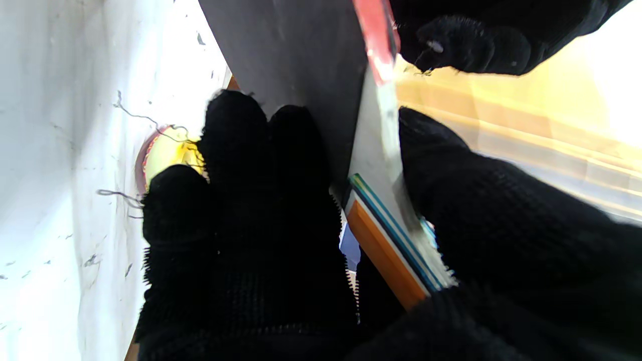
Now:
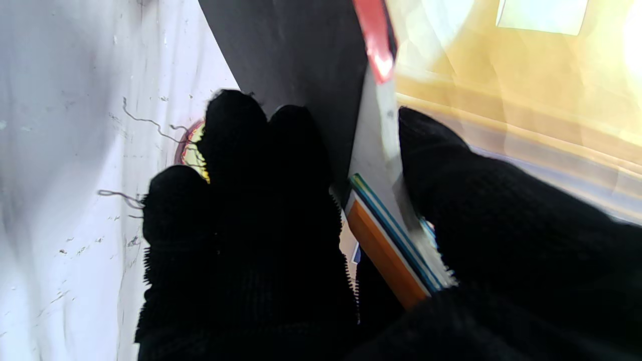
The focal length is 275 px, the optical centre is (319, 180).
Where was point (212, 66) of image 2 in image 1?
[174, 70]
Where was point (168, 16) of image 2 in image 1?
[117, 17]
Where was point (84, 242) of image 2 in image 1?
[29, 265]
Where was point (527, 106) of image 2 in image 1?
[498, 102]
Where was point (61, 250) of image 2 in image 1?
[1, 276]
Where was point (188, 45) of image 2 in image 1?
[143, 48]
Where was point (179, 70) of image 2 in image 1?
[134, 75]
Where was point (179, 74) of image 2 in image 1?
[135, 79]
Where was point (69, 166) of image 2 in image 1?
[4, 181]
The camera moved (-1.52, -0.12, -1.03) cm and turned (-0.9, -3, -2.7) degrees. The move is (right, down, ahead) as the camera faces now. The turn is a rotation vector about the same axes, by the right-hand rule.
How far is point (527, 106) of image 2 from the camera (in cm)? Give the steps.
Same point in image 1: (498, 102)
Lens distortion: small
With the camera's turn undone = (498, 102) rotated by (0.9, 3, 2.7) degrees = (524, 104)
Shift in x = 524 - 527 = -3 px, too small to triangulate
Depth: about 53.0 cm
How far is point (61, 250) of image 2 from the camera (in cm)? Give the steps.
Same point in image 1: (1, 276)
Lens distortion: too large to triangulate
Depth: about 20.8 cm
